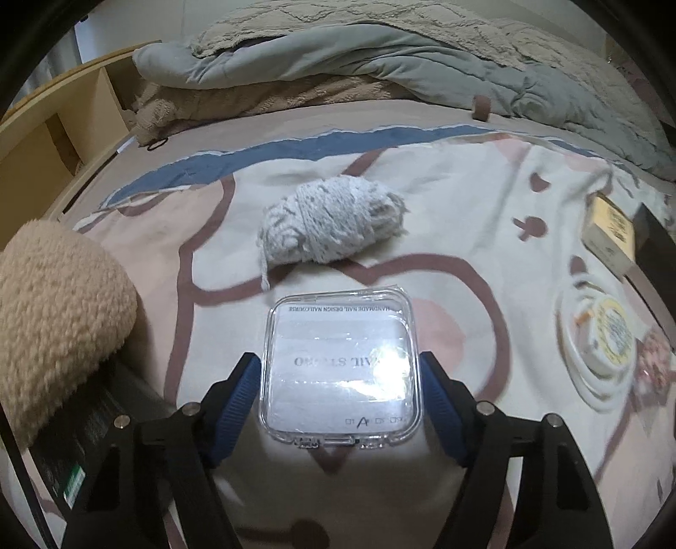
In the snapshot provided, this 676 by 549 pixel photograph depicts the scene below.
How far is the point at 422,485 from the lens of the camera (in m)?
0.084

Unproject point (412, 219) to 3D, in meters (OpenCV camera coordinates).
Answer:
(0.047, -0.045, 0.154)

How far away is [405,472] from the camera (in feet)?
0.293

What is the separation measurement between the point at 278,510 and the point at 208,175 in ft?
0.894

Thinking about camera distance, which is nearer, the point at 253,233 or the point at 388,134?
the point at 253,233

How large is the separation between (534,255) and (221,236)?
0.208m

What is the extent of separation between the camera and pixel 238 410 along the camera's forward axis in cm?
8.6

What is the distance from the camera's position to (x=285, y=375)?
11.5 centimetres

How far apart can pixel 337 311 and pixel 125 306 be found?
0.393ft

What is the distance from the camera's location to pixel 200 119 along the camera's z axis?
38.4 centimetres

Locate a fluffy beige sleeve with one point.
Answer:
(55, 317)

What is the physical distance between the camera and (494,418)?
65 millimetres

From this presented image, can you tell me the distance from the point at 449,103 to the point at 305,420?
0.503 meters

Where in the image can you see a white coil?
(600, 342)

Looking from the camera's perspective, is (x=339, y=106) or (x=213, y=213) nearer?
(x=213, y=213)

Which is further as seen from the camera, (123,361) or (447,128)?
(447,128)

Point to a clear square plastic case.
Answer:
(342,363)

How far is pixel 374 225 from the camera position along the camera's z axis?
0.136 metres

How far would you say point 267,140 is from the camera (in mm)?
285

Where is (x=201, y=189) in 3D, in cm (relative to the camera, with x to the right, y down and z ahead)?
(-11.4, -8.5, 18.7)

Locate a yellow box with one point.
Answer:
(611, 237)
